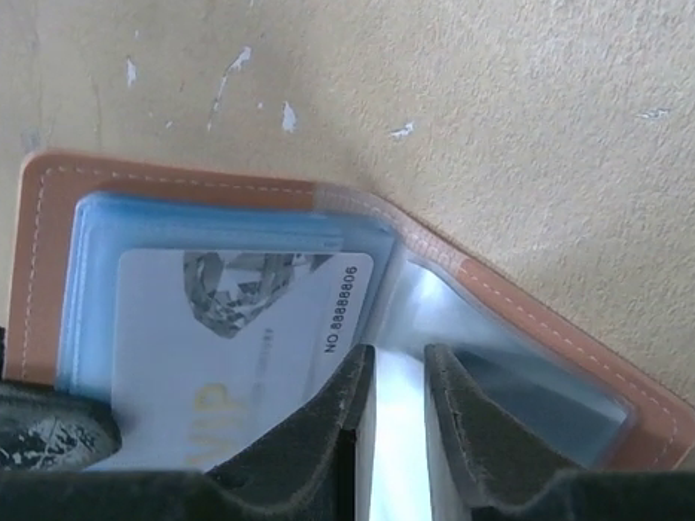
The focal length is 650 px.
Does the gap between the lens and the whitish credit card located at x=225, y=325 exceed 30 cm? No.
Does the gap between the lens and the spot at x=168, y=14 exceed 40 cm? No.
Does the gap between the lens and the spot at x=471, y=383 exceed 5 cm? Yes.
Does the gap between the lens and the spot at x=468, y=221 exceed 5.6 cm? Yes.
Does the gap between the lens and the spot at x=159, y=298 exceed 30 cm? No.
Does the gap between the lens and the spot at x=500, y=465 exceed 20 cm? No.
